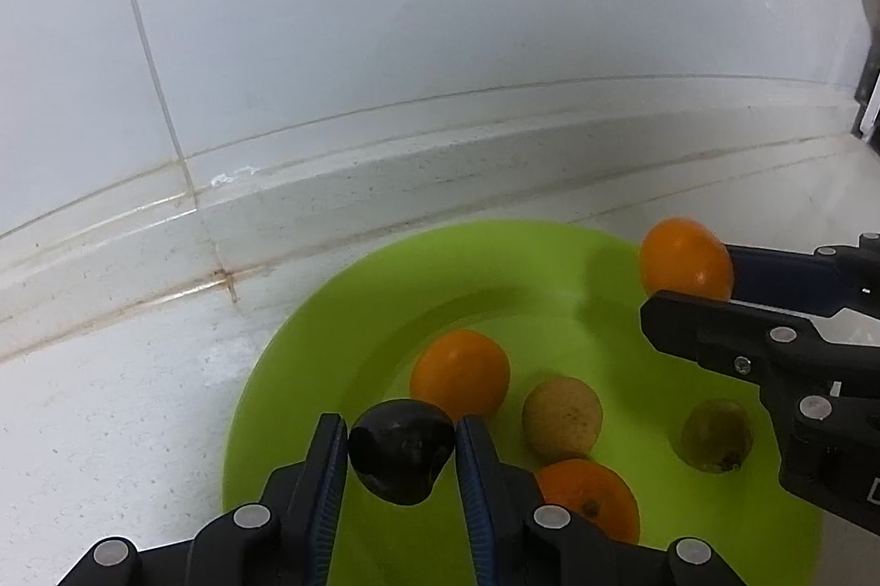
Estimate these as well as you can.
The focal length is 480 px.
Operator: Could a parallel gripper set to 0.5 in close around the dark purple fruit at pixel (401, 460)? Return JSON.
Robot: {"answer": false}
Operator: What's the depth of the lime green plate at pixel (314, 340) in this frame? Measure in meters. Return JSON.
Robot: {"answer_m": 0.176}
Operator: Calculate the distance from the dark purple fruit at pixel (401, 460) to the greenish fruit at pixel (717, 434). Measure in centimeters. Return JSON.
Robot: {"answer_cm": 10.9}
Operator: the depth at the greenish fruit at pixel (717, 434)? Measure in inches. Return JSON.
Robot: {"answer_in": 5.2}
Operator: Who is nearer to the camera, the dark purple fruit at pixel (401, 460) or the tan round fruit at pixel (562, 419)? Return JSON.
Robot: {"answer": "dark purple fruit"}
